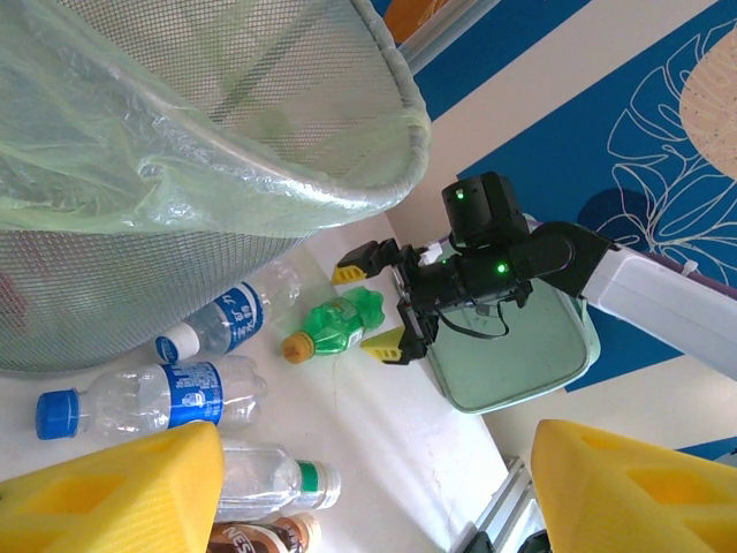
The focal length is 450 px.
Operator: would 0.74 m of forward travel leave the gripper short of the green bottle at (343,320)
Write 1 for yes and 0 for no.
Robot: 0
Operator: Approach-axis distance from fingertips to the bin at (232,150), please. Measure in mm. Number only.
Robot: 68
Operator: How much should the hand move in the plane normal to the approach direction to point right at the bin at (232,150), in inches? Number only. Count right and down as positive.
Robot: [-1.7, -1.9]
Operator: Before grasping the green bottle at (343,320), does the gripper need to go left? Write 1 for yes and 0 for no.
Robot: 1
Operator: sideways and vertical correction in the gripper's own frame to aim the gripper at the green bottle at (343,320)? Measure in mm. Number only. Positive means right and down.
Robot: [-32, 189]
